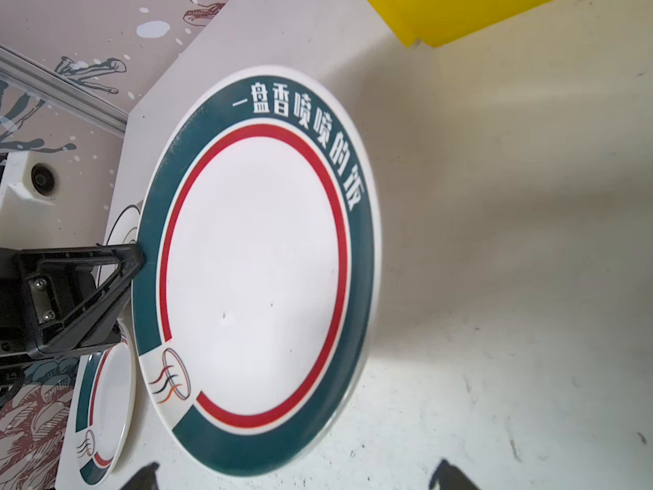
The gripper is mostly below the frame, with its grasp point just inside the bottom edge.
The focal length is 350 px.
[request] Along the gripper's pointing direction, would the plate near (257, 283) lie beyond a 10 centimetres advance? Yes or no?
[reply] No.
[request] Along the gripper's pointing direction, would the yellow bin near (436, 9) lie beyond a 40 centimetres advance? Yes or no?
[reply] No.
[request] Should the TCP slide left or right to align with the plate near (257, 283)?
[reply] Left.
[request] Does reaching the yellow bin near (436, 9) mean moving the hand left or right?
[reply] Right.
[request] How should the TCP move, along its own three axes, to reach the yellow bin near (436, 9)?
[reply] Right by 8.1 centimetres; up by 12.8 centimetres; forward by 18.0 centimetres.
